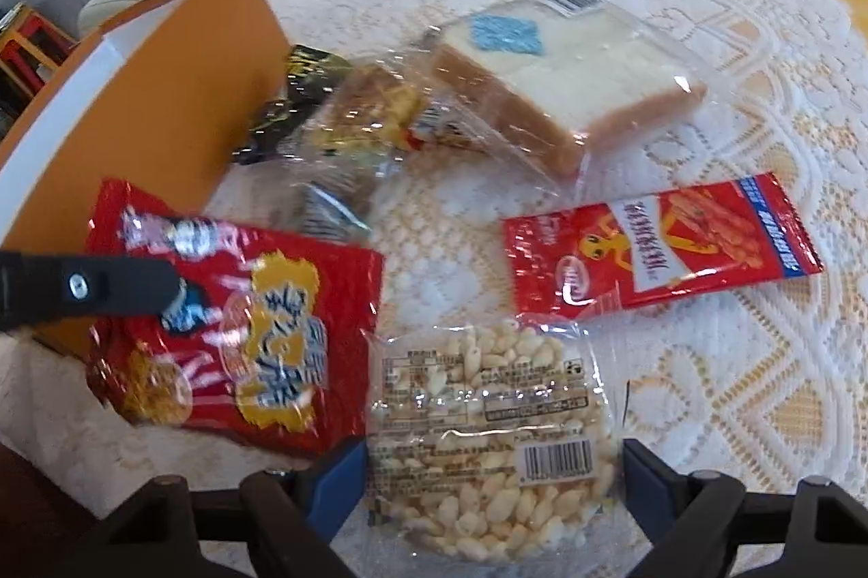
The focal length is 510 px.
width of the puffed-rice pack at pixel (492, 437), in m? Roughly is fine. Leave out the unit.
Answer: 0.06
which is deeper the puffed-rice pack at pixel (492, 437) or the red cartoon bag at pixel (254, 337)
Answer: red cartoon bag
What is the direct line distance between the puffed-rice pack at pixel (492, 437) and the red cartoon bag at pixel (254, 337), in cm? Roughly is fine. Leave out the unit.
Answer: 10
